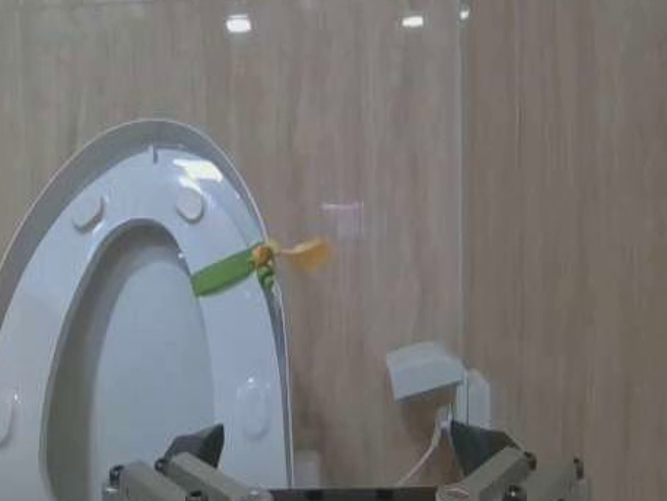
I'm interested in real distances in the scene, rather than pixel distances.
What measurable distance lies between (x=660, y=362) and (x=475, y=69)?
52.5 cm

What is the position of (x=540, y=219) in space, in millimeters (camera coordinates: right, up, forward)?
(237, 26, 554)

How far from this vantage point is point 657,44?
373 millimetres

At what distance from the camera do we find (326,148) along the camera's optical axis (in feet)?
2.87

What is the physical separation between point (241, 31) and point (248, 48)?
0.085 feet

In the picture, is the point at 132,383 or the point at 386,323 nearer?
the point at 132,383

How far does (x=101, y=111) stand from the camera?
85.9 cm

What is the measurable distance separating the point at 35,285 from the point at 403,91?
24.75 inches

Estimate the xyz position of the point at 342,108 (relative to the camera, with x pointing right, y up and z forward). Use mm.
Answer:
(13, 191, 872)

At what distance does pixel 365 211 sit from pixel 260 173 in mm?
199

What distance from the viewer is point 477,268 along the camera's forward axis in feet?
2.55

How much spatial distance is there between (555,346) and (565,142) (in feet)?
0.53

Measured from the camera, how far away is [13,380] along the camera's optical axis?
1.767ft

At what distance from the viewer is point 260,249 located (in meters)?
0.55

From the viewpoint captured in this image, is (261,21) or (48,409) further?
(261,21)

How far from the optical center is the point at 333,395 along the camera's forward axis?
0.87 meters

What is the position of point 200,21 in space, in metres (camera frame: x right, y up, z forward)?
(-0.239, 0.306, 0.857)

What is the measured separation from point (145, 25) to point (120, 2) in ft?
0.17

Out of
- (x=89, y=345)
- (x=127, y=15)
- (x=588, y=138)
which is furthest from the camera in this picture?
(x=127, y=15)

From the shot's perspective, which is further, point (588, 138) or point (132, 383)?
point (132, 383)

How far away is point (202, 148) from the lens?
2.033ft

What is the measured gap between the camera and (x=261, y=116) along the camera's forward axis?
2.852ft

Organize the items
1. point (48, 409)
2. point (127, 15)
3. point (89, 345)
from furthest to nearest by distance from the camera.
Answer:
point (127, 15) > point (89, 345) > point (48, 409)
